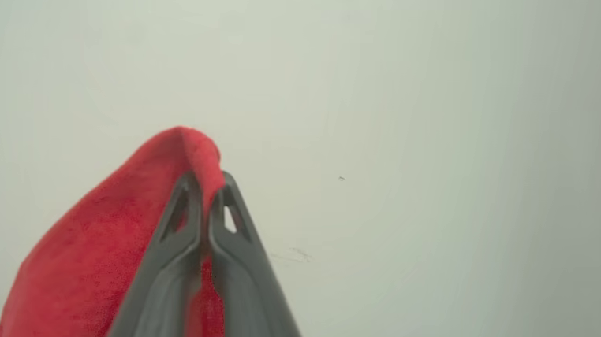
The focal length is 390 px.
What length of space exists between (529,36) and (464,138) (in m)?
0.151

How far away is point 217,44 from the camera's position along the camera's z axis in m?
0.494

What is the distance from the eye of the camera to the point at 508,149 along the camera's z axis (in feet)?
1.779

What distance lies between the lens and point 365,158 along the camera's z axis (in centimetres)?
53.2

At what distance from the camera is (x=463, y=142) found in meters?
0.544

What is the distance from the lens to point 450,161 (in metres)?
0.548

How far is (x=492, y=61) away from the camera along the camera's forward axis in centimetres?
53.5

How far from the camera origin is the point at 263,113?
0.501m

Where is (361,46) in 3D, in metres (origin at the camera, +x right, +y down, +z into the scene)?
(0.078, -0.162, 0.527)

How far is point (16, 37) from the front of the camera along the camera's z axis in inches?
16.90

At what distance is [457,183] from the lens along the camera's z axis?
54.9 centimetres

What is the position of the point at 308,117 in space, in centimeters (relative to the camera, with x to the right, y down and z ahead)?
(0.9, -6.6, 51.2)

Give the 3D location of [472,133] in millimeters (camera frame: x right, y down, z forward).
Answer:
(213, -46, 541)
